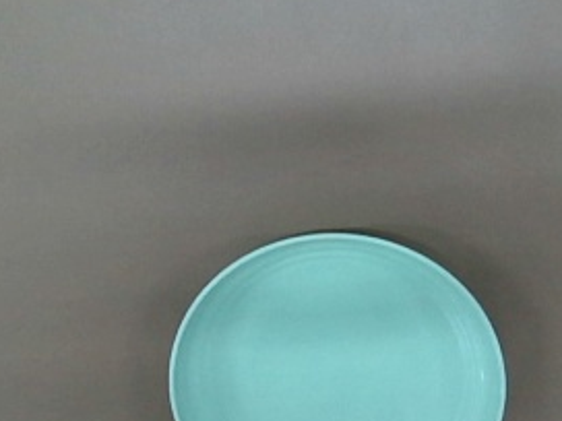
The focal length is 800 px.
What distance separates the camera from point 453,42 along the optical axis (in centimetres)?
43.4

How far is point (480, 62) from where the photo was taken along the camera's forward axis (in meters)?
0.43

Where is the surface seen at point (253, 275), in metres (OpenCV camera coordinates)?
(-0.016, 0.039, 0.467)

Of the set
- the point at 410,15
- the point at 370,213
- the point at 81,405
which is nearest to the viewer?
the point at 410,15

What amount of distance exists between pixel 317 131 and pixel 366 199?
4.8cm

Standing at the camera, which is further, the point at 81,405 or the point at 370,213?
the point at 81,405

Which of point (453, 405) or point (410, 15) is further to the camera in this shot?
point (453, 405)

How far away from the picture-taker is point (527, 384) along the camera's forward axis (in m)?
0.48

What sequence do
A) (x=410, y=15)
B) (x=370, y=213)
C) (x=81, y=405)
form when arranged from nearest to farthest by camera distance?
(x=410, y=15), (x=370, y=213), (x=81, y=405)

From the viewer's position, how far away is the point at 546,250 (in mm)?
455

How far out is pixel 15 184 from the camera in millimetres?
481

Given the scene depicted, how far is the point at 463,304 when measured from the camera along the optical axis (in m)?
0.45

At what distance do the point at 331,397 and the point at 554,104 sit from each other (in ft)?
0.71

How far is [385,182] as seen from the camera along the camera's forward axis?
45.6 cm

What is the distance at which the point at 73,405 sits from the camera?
513 millimetres

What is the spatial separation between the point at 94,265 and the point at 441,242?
0.21 meters

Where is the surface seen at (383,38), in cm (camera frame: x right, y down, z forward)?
(5.5, -9.1, 43.8)

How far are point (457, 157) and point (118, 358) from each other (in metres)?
0.24

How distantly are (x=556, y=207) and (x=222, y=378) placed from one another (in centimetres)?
22.3

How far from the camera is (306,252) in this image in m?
0.46

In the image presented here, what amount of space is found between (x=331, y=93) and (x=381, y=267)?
102mm

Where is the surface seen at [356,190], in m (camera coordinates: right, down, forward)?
(0.043, -0.010, 0.460)

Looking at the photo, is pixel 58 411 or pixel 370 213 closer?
pixel 370 213
